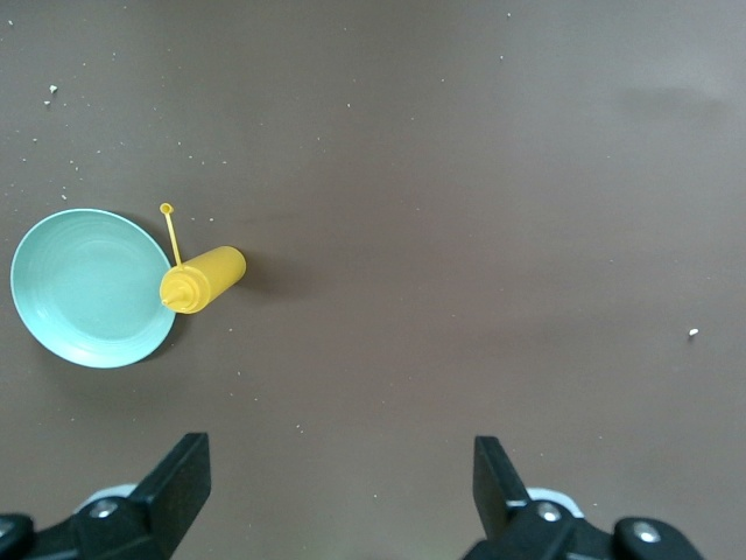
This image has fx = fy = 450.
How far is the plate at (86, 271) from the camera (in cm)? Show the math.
True size ~ 19.7 cm
Edge pixels: (92, 209), (92, 366)
Apparent size = 366 - 209 = 157 px
Distance from the camera = focal length * true size / apparent size = 450 * 19.7 / 157 = 56.5 cm
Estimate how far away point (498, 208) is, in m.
0.556
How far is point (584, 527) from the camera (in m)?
0.104
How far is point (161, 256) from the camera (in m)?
0.540
